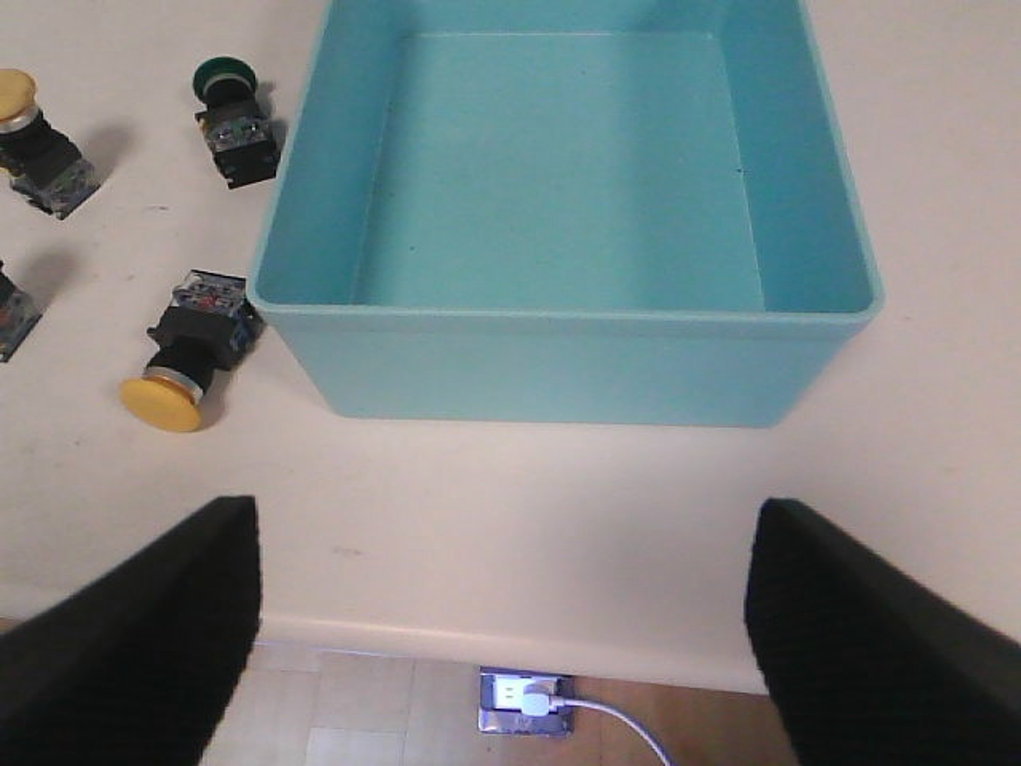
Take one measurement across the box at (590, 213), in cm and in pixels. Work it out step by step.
Real span ~ 23.4 cm
Opposite edges: (272, 213), (859, 213)
Apparent span = 859 - 272 = 587 px
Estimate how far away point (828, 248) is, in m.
0.328
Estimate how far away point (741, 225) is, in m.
0.434
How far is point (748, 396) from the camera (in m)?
0.344
